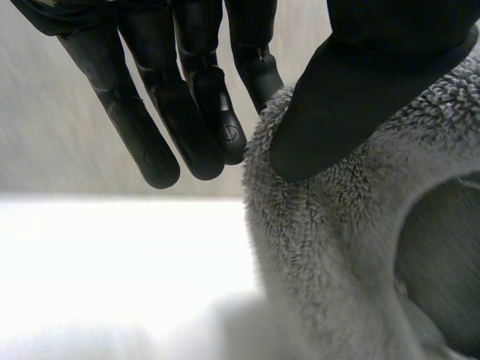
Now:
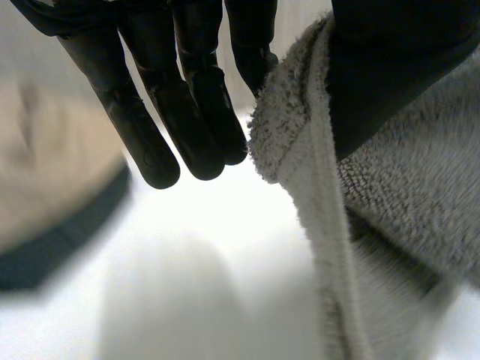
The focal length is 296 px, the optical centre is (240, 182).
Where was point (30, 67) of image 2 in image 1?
out of view
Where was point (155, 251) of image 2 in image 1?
out of view
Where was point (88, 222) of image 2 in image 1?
out of view
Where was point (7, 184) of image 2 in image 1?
out of view
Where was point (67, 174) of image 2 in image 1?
out of view
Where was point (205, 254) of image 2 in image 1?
out of view
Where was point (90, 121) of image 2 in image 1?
out of view
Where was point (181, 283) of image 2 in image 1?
out of view
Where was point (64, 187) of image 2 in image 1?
out of view
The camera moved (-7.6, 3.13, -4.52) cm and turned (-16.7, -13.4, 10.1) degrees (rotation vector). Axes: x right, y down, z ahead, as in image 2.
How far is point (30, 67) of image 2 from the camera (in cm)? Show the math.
Same point in image 1: out of view, so can't triangulate
Depth by eye ≈ 57.5 cm
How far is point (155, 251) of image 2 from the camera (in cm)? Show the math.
Same point in image 1: out of view, so can't triangulate
Depth by eye ≈ 30.5 cm
